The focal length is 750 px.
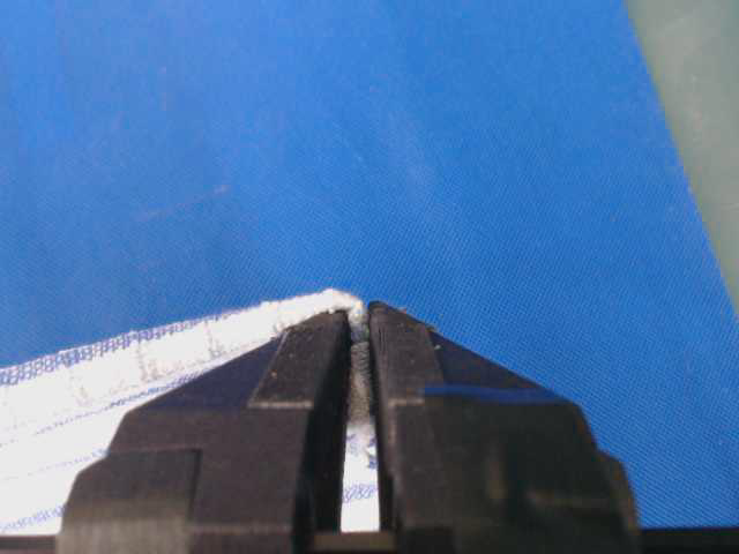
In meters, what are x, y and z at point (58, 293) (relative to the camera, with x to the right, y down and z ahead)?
(-0.097, 0.002, 0.237)

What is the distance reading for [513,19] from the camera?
278mm

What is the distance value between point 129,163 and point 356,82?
0.272 feet

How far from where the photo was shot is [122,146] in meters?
0.25

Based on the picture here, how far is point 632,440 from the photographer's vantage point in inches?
9.59

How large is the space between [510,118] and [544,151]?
0.056 ft

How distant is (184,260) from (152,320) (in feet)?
0.07

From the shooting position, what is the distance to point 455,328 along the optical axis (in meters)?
0.25

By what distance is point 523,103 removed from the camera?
0.888 ft

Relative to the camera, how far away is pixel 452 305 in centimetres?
24.9

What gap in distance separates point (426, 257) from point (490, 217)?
0.03 m

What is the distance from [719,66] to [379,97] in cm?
12.9

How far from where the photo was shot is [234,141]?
25.6 cm

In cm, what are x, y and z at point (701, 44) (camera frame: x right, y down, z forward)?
(12.6, -9.1, 28.1)

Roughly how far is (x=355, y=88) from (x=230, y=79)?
0.04m

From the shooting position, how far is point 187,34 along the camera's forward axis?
0.26 m

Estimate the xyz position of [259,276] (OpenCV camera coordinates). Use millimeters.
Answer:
(-34, -4, 245)

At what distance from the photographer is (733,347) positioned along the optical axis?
25.5cm
